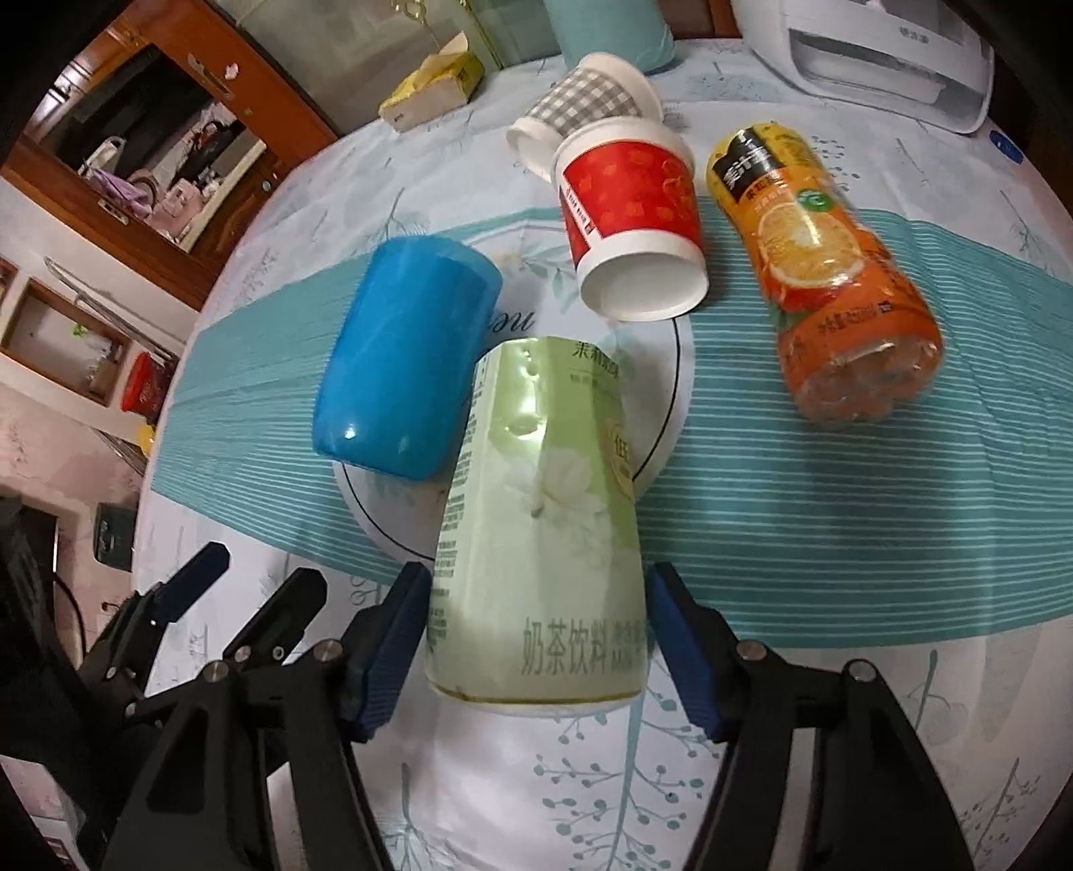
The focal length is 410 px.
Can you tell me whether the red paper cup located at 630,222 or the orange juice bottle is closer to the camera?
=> orange juice bottle
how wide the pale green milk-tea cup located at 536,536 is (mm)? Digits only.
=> 55
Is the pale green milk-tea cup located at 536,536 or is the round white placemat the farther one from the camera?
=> round white placemat
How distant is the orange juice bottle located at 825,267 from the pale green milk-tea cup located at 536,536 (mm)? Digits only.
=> 120
